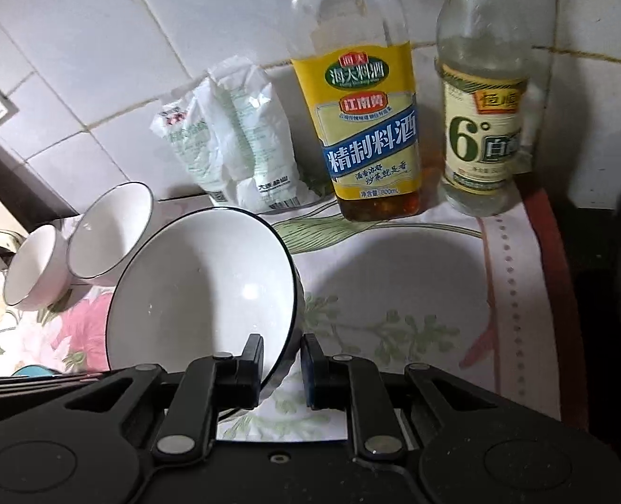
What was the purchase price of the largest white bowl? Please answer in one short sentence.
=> The price of the bowl cannot be determined from the photo.
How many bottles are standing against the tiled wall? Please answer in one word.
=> Two
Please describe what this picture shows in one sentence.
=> The picture shows white bowls with dark rims, a crumpled white plastic packet and labelled bottles on a floral-patterned surface against a tiled wall, with a black gripper in the foreground.
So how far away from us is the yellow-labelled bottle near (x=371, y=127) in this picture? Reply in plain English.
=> About 22.2 cm.
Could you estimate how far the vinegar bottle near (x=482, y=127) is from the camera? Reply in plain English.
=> It's 20.5 cm away.
